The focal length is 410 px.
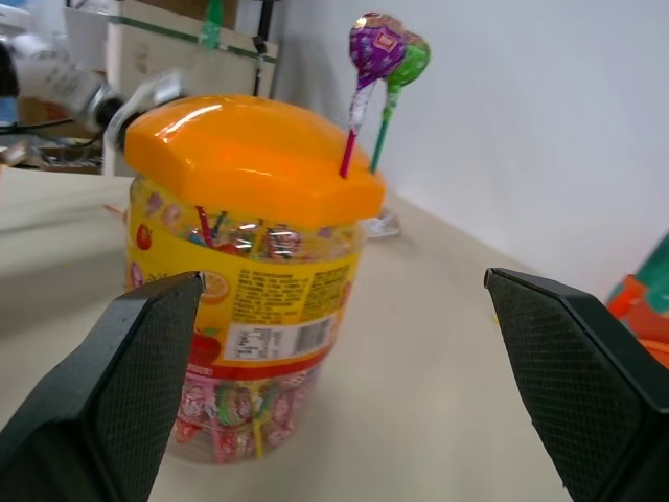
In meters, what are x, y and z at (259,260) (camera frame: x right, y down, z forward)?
(-0.032, 0.005, 0.190)

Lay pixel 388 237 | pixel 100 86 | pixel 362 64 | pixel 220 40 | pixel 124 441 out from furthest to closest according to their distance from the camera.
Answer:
pixel 220 40 → pixel 388 237 → pixel 100 86 → pixel 362 64 → pixel 124 441

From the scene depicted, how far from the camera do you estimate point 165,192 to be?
20.0cm

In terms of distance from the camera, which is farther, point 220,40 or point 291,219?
point 220,40

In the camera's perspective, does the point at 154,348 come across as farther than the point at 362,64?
No

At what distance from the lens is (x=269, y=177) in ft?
0.58

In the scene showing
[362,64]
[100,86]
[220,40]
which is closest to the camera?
[362,64]

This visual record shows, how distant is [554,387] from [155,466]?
0.236 ft

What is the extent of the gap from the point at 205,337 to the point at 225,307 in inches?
0.76

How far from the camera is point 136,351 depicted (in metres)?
0.07

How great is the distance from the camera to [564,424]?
7.0cm

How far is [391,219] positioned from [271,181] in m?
0.54

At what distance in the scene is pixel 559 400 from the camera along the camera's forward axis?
71mm

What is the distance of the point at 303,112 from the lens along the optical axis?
23.2cm

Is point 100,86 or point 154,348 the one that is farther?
point 100,86

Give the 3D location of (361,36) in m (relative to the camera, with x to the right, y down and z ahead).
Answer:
(0.014, -0.090, 0.174)

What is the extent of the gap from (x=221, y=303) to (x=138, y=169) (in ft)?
0.26

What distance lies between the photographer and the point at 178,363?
0.08m

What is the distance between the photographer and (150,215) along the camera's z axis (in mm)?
199

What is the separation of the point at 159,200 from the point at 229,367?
9.1 cm

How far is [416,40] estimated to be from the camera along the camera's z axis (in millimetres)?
182

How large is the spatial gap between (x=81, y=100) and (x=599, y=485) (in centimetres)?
51.7

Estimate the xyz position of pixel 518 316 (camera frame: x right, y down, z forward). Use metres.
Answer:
(0.041, 0.014, 0.088)
